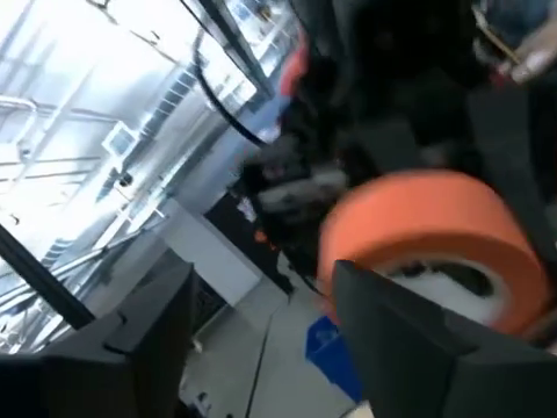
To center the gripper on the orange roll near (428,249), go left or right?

right

